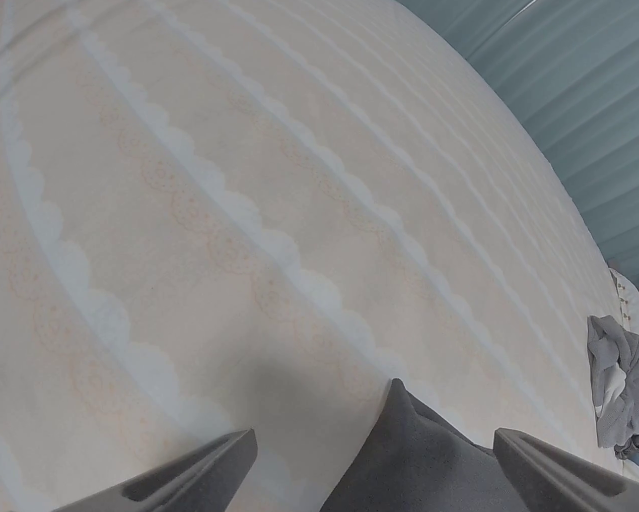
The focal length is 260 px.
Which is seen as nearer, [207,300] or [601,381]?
[207,300]

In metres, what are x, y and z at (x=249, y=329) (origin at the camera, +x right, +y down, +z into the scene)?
(-0.031, 0.031, 0.110)

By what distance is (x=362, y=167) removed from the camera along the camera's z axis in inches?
7.47

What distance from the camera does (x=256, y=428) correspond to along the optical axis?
9.1 centimetres

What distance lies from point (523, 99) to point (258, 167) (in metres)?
1.47

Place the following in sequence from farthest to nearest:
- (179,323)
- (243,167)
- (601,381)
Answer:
(601,381) > (243,167) > (179,323)

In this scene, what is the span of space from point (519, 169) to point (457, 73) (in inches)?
13.48

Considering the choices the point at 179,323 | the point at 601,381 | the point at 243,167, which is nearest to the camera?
the point at 179,323

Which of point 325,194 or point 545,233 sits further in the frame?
point 545,233

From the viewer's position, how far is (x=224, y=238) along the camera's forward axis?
12.5 cm

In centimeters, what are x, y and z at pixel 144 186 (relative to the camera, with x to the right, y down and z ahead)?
(-8.6, -3.7, 12.1)

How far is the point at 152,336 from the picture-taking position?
9.4 cm

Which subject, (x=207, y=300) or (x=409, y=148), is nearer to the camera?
(x=207, y=300)

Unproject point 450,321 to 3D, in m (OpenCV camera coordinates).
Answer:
(0.089, 0.043, 0.159)

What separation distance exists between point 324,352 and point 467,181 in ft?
0.82

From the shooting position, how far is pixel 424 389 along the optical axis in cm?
12.7

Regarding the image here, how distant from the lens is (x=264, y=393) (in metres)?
0.10

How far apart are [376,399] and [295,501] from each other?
6.2cm

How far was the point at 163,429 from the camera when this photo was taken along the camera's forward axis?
7.9 cm

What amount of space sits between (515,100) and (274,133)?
144.6cm

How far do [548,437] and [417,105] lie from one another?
40.2 centimetres

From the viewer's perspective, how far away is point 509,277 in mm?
219

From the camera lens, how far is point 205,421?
8.6cm
